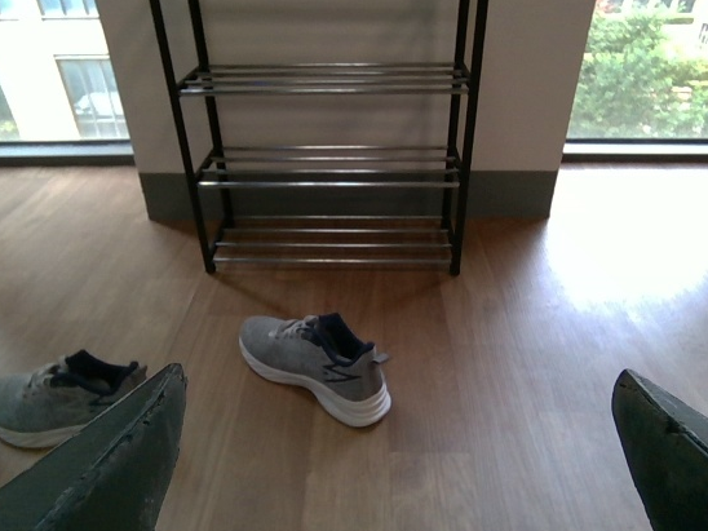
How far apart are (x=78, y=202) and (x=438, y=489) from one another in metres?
1.162

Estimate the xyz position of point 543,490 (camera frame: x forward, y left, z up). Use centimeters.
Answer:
(62.5, -23.3, -27.6)

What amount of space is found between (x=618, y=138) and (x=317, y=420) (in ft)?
4.434

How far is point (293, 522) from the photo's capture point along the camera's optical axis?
599 millimetres

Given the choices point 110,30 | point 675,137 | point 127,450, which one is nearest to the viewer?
point 127,450

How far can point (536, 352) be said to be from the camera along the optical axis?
82.4 centimetres

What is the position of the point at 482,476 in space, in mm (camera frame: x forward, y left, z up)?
(645, -162, -266)

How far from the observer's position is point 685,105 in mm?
1509

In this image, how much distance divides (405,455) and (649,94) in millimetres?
1383

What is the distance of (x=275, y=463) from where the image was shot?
2.184 feet

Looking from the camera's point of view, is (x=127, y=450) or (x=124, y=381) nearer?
(x=127, y=450)

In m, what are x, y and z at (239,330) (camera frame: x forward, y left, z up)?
(0.883, 0.196, -0.111)

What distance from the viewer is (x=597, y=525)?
0.587m

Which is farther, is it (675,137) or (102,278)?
(675,137)

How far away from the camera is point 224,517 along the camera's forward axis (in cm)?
60.6

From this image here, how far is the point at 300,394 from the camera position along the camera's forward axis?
76.0cm

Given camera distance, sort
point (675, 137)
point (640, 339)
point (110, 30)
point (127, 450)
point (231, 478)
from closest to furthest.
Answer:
point (127, 450) < point (231, 478) < point (640, 339) < point (110, 30) < point (675, 137)

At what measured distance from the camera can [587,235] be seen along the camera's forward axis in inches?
44.86

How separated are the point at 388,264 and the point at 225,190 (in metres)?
0.430

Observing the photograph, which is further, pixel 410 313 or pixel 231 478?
pixel 410 313

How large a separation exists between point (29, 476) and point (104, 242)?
1.205 m

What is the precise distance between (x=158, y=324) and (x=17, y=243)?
20.26 inches

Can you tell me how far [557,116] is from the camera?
1.090m
